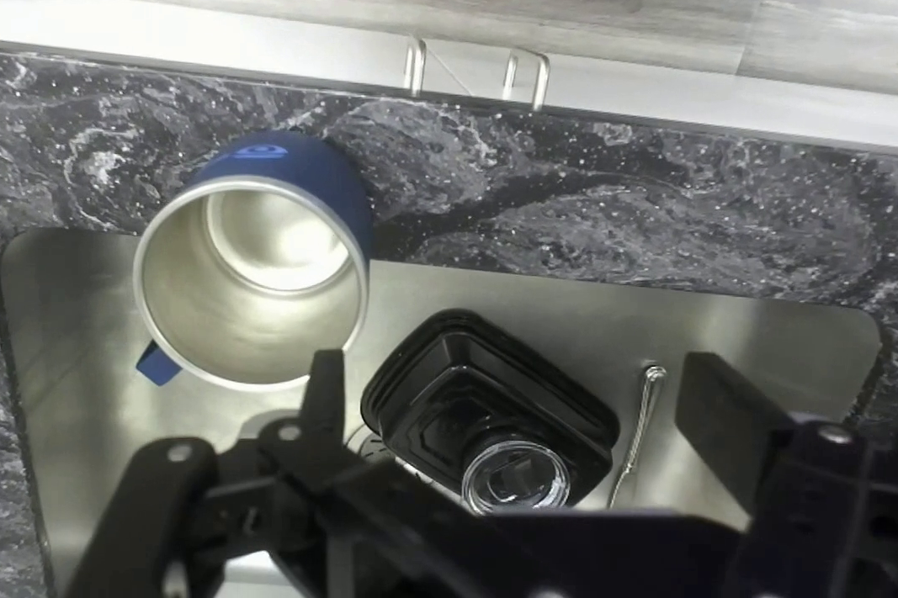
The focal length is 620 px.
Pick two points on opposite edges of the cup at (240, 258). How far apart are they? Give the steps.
Real span ≈ 8.5 cm
Edges: (135, 253), (367, 266)
Apparent span = √((367 - 135)² + (266 - 253)²) = 232 px
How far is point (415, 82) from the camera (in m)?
0.350
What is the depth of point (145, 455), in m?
0.106
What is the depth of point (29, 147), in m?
0.308
